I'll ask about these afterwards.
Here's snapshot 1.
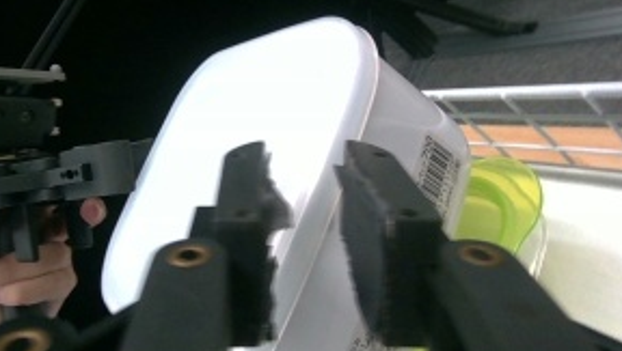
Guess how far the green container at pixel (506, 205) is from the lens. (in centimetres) Roughly 14.6 centimetres
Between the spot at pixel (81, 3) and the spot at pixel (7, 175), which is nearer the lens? The spot at pixel (7, 175)
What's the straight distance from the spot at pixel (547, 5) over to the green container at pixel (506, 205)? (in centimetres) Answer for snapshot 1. Roughly 148.4 centimetres
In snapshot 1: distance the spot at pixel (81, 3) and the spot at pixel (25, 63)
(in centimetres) Roughly 18.7 centimetres
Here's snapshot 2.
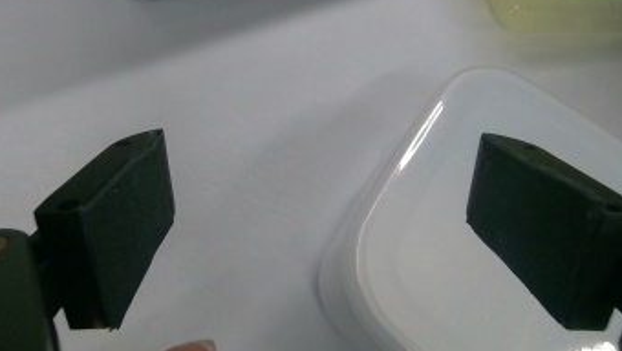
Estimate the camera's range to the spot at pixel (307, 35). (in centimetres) Roughly 23.2 centimetres
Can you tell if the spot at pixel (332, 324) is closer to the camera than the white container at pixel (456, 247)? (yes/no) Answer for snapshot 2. Yes
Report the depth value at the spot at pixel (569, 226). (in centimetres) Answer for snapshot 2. Roughly 7.9 centimetres
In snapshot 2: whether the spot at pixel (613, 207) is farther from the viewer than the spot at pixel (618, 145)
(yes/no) No
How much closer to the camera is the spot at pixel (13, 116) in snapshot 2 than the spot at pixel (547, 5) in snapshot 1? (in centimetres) 122.4 centimetres
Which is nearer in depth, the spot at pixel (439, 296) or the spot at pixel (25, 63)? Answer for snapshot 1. The spot at pixel (439, 296)
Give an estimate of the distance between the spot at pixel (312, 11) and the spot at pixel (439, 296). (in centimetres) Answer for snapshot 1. Roughly 147.3 centimetres
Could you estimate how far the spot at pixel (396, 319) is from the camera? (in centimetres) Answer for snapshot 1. Roughly 8.0 centimetres
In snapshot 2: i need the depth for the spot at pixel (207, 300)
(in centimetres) Roughly 16.4 centimetres
